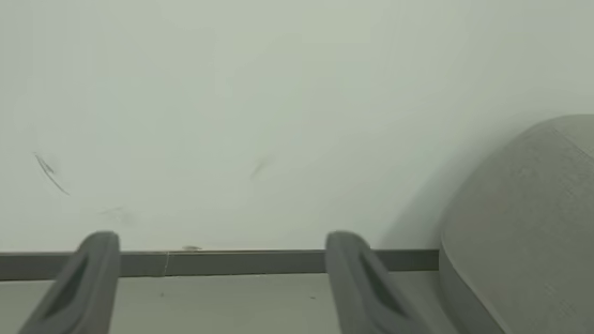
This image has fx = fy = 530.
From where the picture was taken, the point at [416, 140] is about 72 cm away.
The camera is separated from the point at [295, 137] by 65 cm.
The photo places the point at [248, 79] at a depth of 58 cm.
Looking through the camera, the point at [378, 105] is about 66 cm away.
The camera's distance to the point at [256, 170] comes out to 67 cm.
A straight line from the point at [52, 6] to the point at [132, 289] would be 38 cm long.
